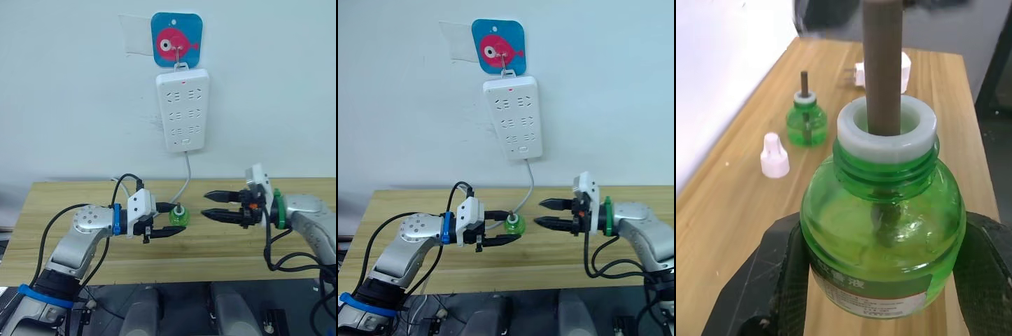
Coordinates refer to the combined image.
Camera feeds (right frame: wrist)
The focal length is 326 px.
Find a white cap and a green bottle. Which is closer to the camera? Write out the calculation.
White cap: pixel (774, 155), depth ≈ 30.5 cm
Green bottle: pixel (881, 235), depth ≈ 7.1 cm
Comparison: 7.1 < 30.5
Closer: green bottle
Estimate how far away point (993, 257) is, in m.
0.069
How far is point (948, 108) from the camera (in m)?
0.428
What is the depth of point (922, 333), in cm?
21.5
